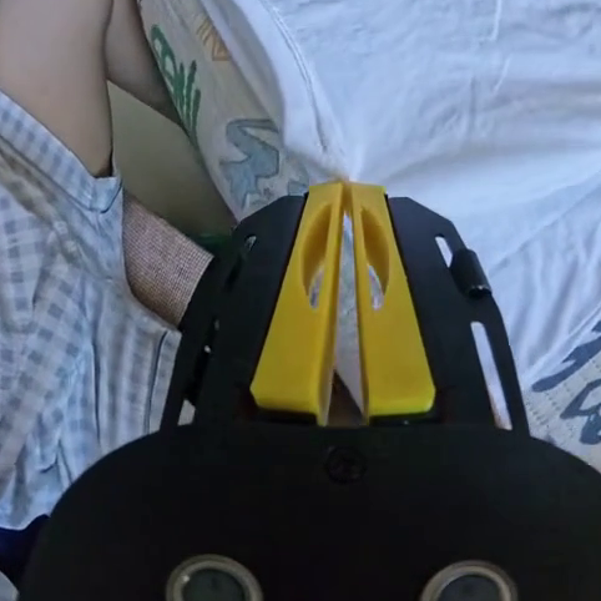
Point (267,385) lies at roughly 70 millimeters from the camera.
Between point (120,388) and point (339,50), the one that comes first in depth is point (339,50).
Point (86,190) appears at a camera distance of 367 millimeters.
The 3D distance between point (253,500) and point (86,190) comes to 429 millimeters.
